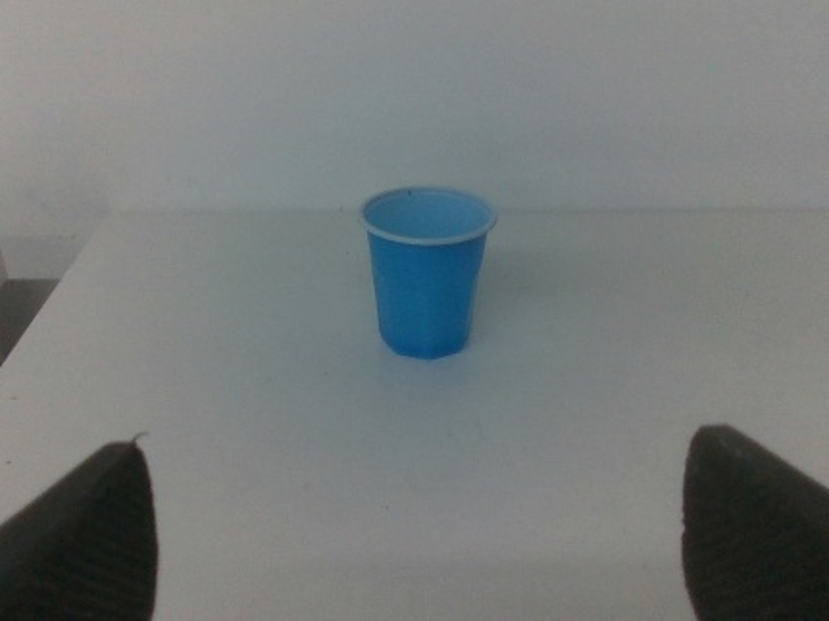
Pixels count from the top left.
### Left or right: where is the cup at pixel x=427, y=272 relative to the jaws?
right

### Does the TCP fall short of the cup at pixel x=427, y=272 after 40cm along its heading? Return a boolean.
false

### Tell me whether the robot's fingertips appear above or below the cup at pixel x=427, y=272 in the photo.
below

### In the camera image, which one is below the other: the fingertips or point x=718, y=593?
point x=718, y=593

